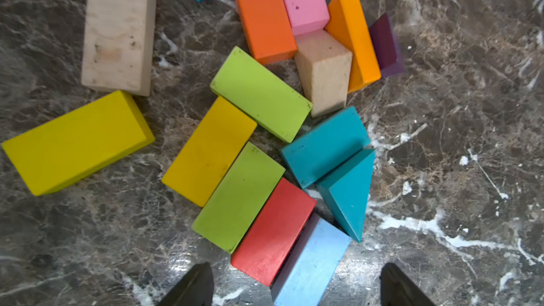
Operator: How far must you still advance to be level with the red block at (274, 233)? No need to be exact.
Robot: 4 centimetres
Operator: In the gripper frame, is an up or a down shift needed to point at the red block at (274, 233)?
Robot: down
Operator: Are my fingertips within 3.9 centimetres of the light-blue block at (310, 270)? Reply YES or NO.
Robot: NO
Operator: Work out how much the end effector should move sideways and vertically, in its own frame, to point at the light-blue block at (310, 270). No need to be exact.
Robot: 1 centimetre to the right, 5 centimetres down
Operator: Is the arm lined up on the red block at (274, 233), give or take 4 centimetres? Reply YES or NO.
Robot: YES
